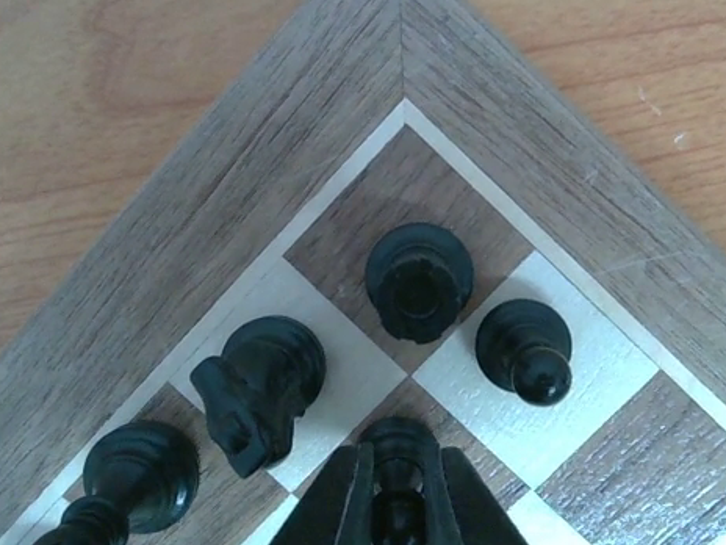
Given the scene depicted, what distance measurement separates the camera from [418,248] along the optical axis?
0.304 feet

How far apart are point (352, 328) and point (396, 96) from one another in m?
0.040

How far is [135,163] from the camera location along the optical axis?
13.1 cm

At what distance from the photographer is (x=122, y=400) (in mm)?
112

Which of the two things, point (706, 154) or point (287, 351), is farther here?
point (706, 154)

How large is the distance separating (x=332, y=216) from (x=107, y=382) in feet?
0.165

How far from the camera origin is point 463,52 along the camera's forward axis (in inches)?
3.88

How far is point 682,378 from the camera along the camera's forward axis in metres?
0.101

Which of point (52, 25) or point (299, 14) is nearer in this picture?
point (299, 14)

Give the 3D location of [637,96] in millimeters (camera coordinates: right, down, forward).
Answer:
(56, -36, 120)

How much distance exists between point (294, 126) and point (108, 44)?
54mm

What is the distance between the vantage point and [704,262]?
9.9 centimetres

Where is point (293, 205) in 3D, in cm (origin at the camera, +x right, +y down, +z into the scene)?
(-1.2, -1.1, 10.4)

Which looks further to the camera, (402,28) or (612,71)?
(612,71)

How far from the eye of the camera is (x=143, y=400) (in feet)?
0.365

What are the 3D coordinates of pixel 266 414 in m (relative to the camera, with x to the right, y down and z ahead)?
(-0.013, 0.019, 0.082)

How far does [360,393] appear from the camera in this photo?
107 millimetres

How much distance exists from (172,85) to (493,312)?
8.1cm

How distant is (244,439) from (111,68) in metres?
0.089

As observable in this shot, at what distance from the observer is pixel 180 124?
129 millimetres

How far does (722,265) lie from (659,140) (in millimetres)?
34
